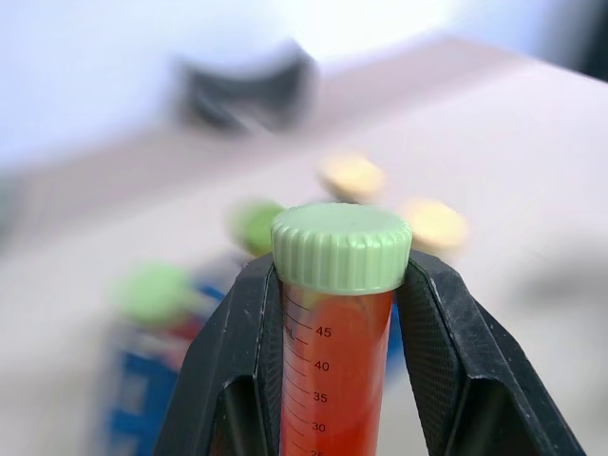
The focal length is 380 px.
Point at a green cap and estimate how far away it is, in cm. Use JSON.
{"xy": [332, 247], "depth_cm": 7.6}
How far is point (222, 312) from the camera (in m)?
0.072
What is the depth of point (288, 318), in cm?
8.9
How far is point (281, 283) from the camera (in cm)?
8.8
